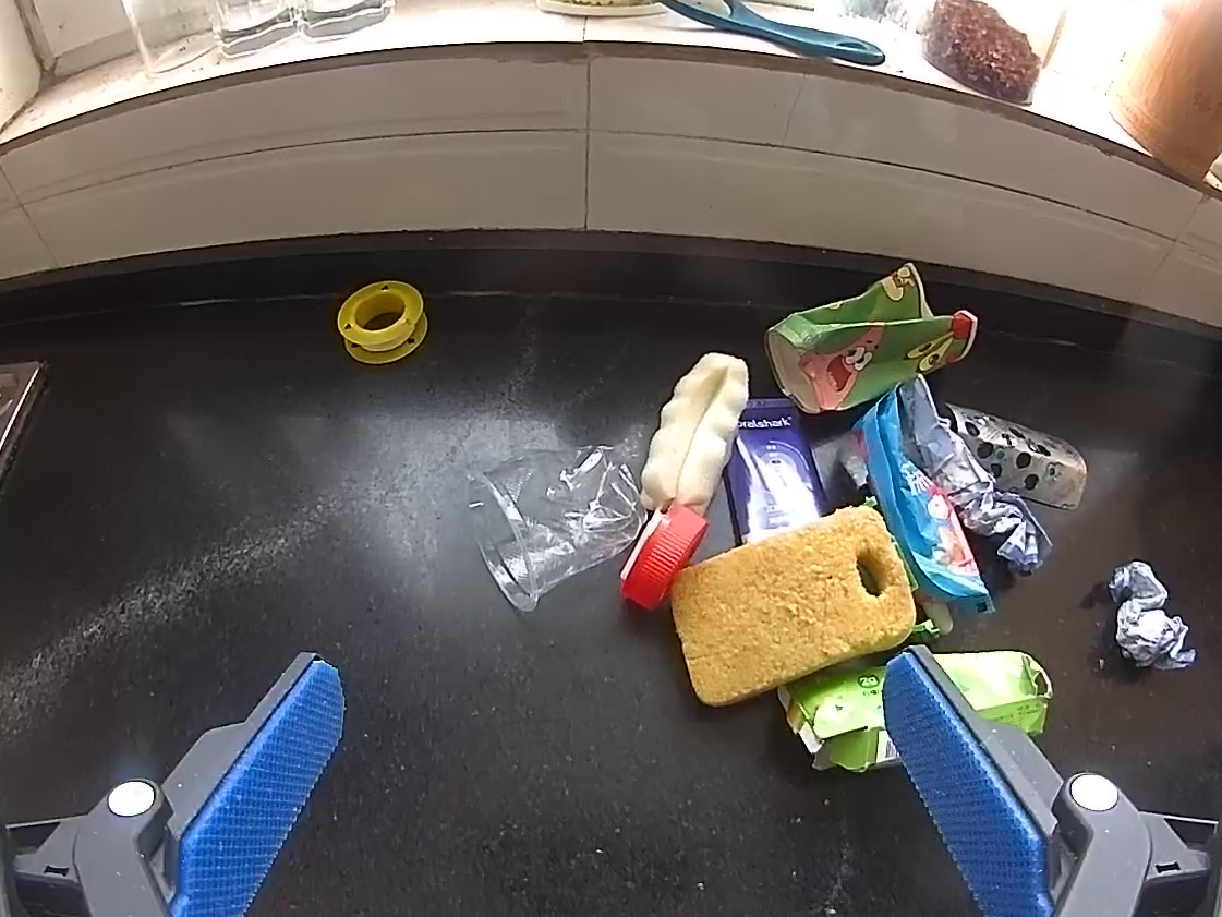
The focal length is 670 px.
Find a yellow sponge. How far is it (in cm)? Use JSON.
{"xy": [788, 606], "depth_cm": 27.6}
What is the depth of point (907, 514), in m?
0.316
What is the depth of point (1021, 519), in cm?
32.0
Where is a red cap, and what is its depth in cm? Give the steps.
Position in the image: (664, 555)
Edge pixels: (630, 604), (688, 507)
Apparent size = sqrt((688 - 630)**2 + (604 - 507)**2) = 113 px
Physical size ~ 5.1 cm
Distance from the camera = focal length * physical size / apparent size = 670 * 5.1 / 113 = 30.2 cm
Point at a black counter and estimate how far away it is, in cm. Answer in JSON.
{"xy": [220, 589], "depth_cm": 31.7}
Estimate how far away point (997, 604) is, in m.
0.326
